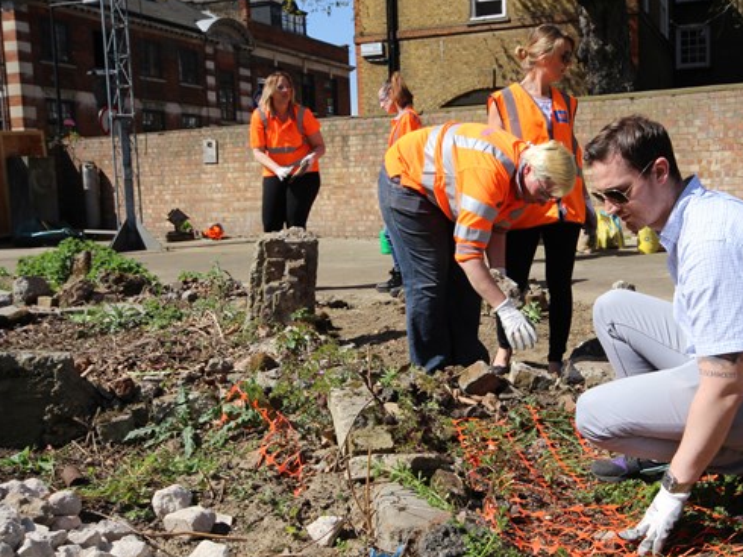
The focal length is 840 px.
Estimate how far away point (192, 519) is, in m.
2.672
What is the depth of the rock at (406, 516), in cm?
236.7
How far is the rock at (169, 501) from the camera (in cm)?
284.4
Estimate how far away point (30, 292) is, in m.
6.922
